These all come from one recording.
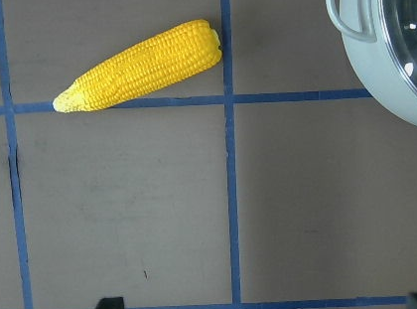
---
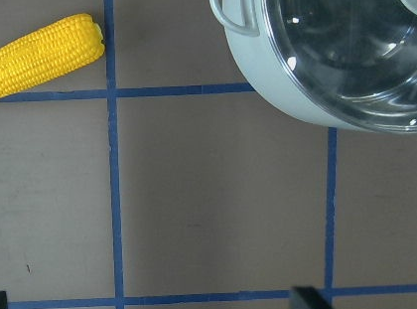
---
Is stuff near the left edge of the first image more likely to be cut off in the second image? yes
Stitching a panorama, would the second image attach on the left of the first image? no
